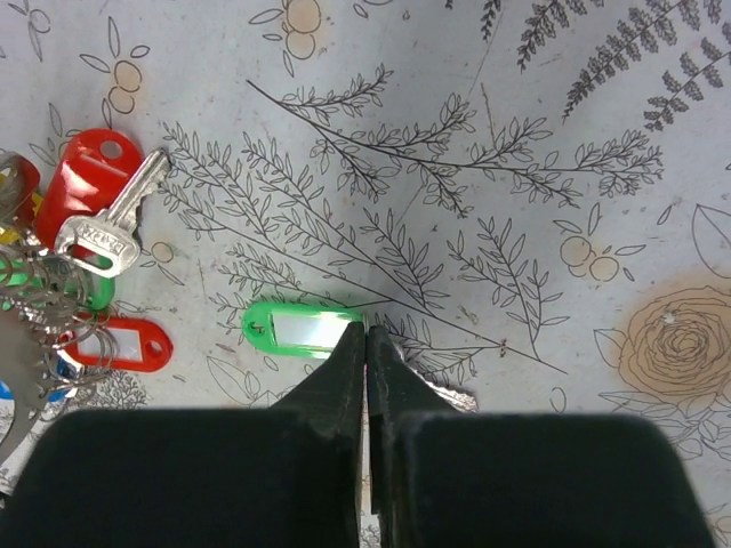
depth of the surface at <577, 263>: 13.6 cm.
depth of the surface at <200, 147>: 14.4 cm.
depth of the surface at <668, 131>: 11.9 cm.
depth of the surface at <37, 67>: 14.4 cm.
